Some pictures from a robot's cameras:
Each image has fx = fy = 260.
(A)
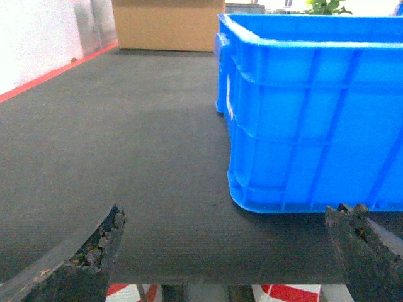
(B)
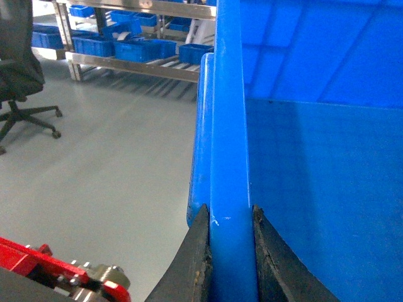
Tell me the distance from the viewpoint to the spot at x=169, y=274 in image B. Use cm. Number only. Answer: 6.7
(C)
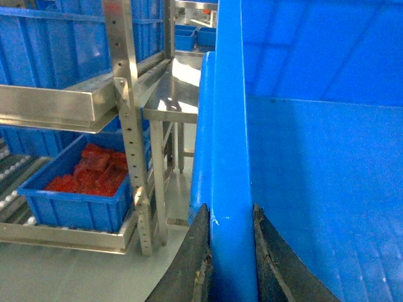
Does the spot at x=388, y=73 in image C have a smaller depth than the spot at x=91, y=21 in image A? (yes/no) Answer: Yes
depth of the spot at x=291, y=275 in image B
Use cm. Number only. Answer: 6.7
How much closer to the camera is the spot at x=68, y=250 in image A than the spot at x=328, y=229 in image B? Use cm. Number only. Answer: 17.8
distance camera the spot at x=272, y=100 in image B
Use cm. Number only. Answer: 32.5
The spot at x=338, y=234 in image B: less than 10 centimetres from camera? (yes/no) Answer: No
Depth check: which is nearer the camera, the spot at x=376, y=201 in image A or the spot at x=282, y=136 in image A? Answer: spot at x=282, y=136 in image A
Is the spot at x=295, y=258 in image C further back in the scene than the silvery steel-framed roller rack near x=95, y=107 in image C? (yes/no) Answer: No
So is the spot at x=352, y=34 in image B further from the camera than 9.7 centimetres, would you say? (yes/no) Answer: Yes
